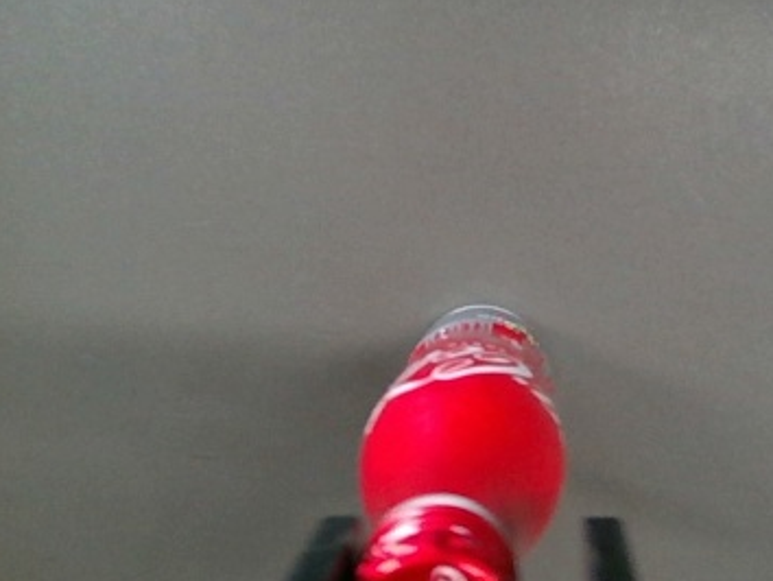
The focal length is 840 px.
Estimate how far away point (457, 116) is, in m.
0.31
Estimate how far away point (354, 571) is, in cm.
14.0
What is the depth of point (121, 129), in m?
0.31
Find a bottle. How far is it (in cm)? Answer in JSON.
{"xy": [464, 461], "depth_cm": 15.4}
